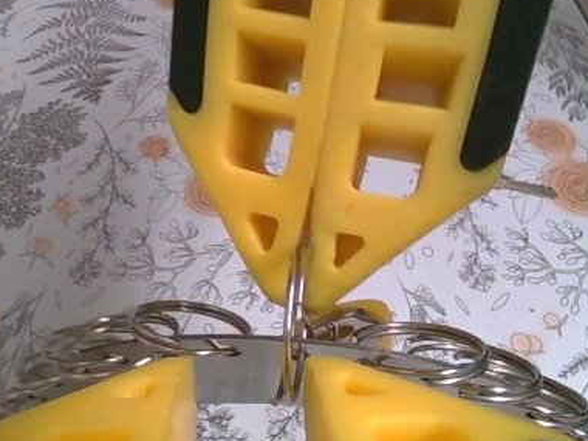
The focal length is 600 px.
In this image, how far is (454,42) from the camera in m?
0.08

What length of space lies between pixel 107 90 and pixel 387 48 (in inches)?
14.27

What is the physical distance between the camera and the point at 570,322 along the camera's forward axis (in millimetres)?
298

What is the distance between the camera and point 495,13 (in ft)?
0.26

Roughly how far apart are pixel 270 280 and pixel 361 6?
4.5 cm

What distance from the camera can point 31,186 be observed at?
1.168 ft

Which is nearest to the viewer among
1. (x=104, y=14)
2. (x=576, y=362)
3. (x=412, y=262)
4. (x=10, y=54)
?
(x=576, y=362)

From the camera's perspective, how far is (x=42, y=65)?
430 mm

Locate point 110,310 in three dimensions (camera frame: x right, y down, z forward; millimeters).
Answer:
(-93, 45, 304)

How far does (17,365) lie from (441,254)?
218 mm

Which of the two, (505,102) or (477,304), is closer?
(505,102)

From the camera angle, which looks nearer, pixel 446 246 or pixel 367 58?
pixel 367 58

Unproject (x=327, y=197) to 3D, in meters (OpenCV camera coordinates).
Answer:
(0.005, -0.004, 0.093)

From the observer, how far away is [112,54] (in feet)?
1.43

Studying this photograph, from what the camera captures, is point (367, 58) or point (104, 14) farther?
point (104, 14)

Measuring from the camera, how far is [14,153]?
0.37 metres

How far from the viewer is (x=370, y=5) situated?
0.271ft

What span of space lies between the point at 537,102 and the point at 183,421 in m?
0.36

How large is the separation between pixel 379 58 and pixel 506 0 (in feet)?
0.06

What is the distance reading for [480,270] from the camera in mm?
316

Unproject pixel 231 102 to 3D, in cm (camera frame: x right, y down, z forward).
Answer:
(-1.0, -1.8, 9.2)

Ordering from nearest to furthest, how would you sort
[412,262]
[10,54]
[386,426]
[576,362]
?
1. [386,426]
2. [576,362]
3. [412,262]
4. [10,54]

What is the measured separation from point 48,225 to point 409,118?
0.30 m
